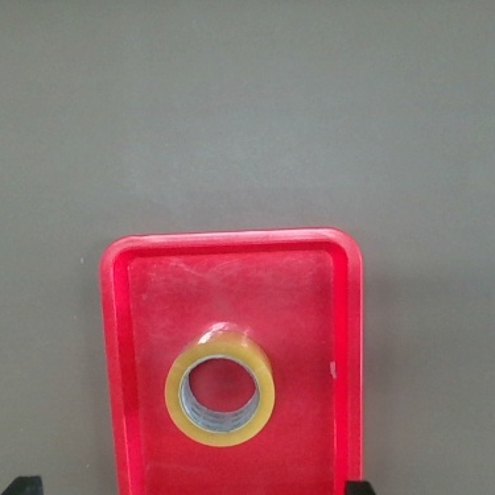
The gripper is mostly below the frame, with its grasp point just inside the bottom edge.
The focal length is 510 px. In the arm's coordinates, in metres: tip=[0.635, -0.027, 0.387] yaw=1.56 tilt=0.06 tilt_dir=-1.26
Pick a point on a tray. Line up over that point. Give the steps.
Tray: at (124, 384)
Spot straight below the gripper: (240, 312)
Error right in the image ≈ -0.125 m
Error up in the image ≈ -0.075 m
Image right, in the arm's axes = (cos(yaw), sin(yaw)) = (cos(1.56), sin(1.56)) = (0.011, 1.000)
Image up, in the arm's axes = (-sin(yaw), cos(yaw)) = (-1.000, 0.011)
Move = error right × image right + error up × image up = -0.125 × (0.011, 1.000) + (-0.075) × (-1.000, 0.011) = (0.074, -0.126) m
New position = tip + move = (0.635, -0.027) + (0.074, -0.126) = (0.709, -0.153) m
Length of the move = √(0.074² + (-0.126)²) = 0.146 m
Lined up already (within 0.02 m)? 0.146 ≥ 0.02, so no
